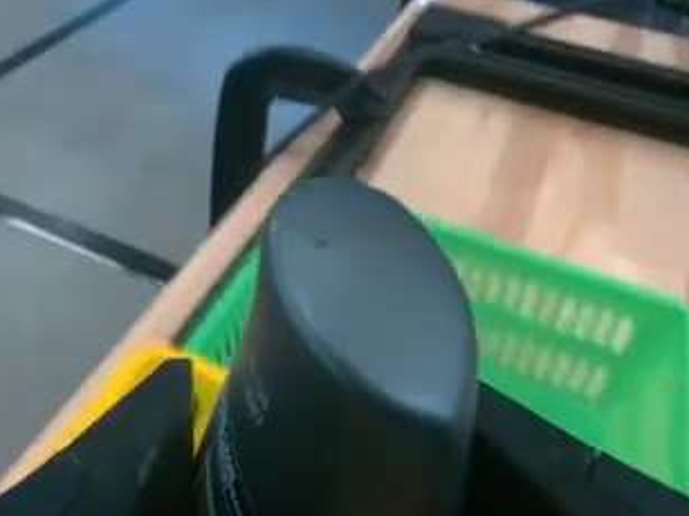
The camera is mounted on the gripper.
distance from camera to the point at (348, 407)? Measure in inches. 2.6 inches.
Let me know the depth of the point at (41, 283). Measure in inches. 58.1 inches.
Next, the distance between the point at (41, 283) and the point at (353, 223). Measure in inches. 60.5 inches.
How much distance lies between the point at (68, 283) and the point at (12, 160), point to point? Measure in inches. 20.3 inches.
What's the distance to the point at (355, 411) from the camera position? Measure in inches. 2.6 inches.
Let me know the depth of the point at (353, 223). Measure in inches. 3.2 inches.
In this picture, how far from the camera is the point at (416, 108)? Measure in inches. 19.0 inches.
